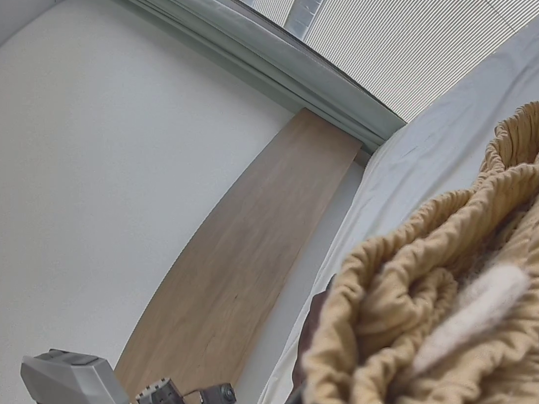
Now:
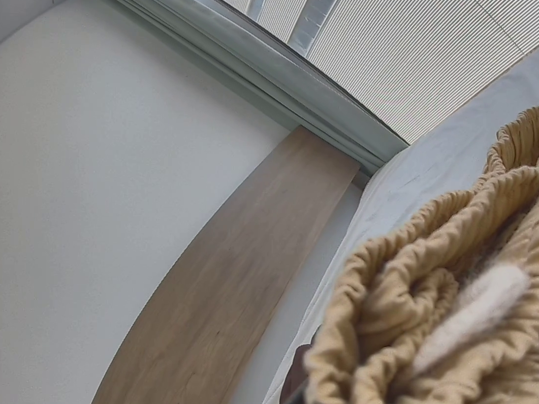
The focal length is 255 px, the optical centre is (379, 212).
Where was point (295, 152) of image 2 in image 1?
[300, 133]
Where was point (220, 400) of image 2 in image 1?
[239, 360]
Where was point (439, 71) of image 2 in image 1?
[433, 52]
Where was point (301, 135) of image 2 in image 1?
[306, 116]
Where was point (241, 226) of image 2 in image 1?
[254, 199]
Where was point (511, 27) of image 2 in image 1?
[502, 7]
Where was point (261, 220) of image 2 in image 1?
[272, 194]
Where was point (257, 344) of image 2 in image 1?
[272, 307]
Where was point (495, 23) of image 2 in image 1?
[486, 4]
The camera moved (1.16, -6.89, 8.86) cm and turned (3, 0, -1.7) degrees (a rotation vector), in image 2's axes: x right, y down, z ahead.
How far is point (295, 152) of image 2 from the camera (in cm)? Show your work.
Match in image 1: (300, 133)
Lens distortion: small
With the camera's turn undone = (300, 133) rotated by (-3, 0, 1.7) degrees = (303, 145)
Shift in x = 303 - 295 = 8 px, too small to triangulate
Depth ≈ 117.4 cm
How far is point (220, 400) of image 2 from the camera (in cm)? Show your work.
Match in image 1: (239, 360)
Lens distortion: too large to triangulate
Depth ≈ 62.1 cm
